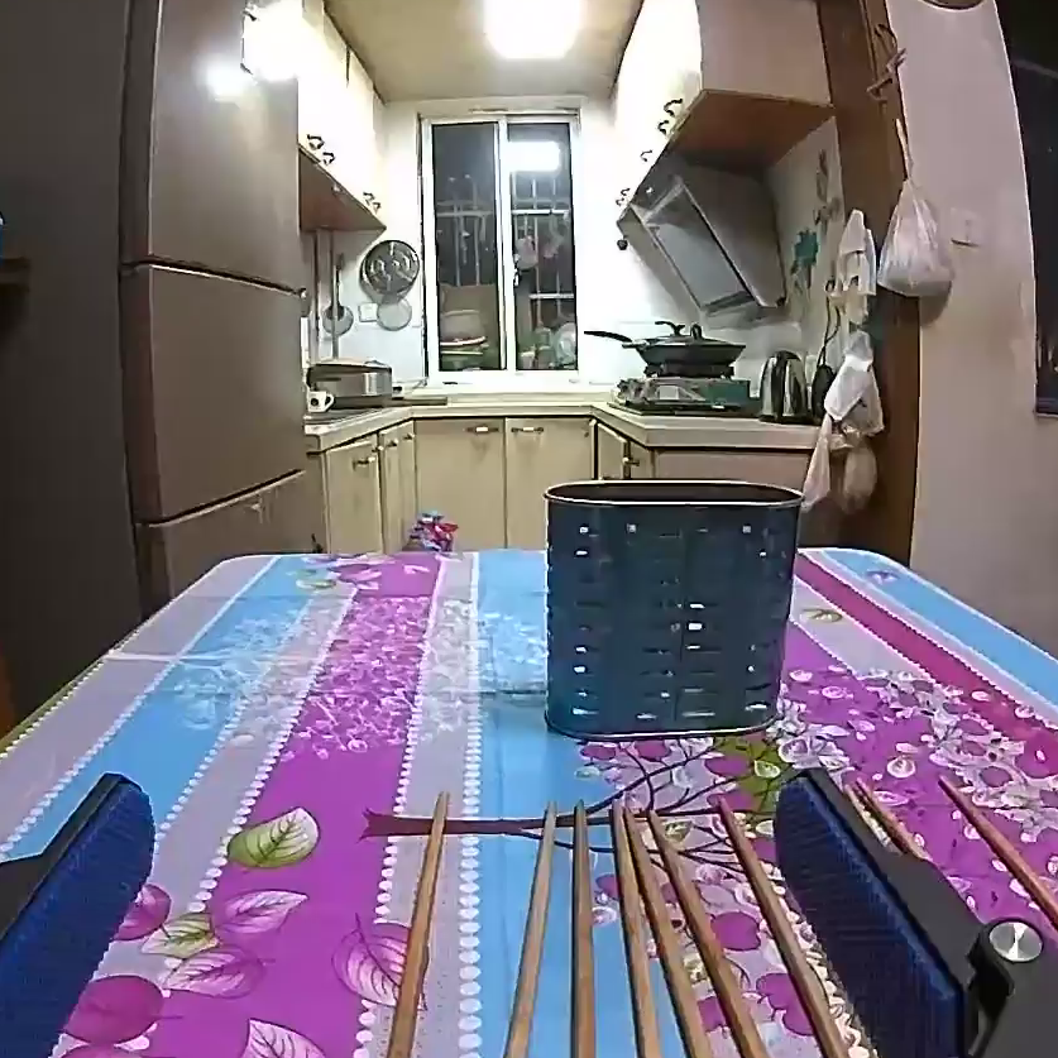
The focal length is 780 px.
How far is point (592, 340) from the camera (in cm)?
365.3
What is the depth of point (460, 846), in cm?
34.6
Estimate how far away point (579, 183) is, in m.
3.56
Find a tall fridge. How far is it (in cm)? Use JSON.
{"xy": [72, 57], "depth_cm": 86.4}
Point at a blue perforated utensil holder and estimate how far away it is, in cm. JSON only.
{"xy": [669, 582], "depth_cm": 41.7}
